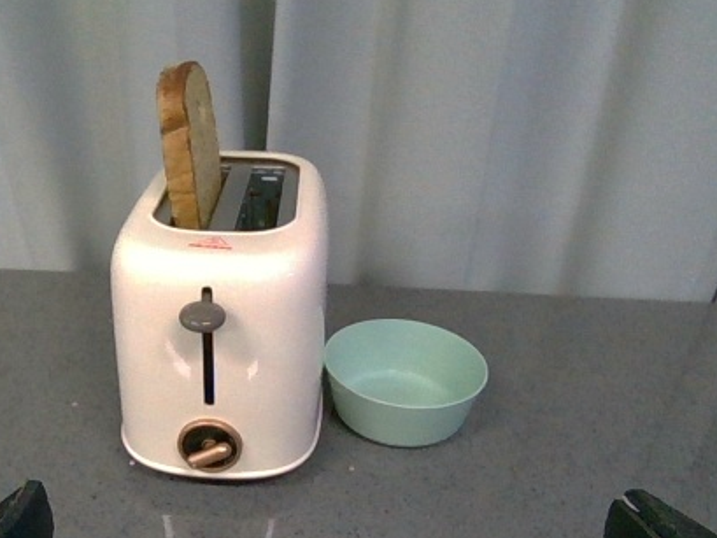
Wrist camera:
> Along the gripper's axis, how far is the toaster at 221,344 ahead of the jaws in cm?
26.5
> Right or left: which way to slide the gripper toward the toaster at 221,344?
left
